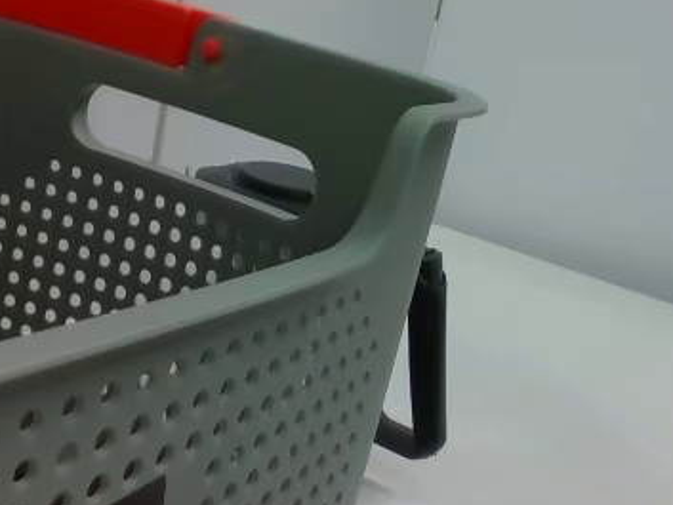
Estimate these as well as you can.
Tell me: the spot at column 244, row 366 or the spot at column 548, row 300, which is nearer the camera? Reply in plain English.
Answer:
The spot at column 244, row 366 is closest.
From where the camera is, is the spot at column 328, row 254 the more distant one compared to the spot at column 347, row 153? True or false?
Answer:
False.
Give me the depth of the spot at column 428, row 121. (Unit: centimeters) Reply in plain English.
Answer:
That's 30.7cm.
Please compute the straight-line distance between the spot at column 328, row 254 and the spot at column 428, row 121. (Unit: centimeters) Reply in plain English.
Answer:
~4.7cm
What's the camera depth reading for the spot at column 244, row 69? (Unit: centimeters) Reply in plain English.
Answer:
Somewhere near 42.0cm.
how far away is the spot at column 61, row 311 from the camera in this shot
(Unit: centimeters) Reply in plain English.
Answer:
Roughly 47.3cm from the viewpoint.
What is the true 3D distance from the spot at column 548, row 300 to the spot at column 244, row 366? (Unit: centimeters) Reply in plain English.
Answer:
approx 59.0cm
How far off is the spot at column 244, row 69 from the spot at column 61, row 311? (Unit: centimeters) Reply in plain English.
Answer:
Somewhere around 12.9cm.
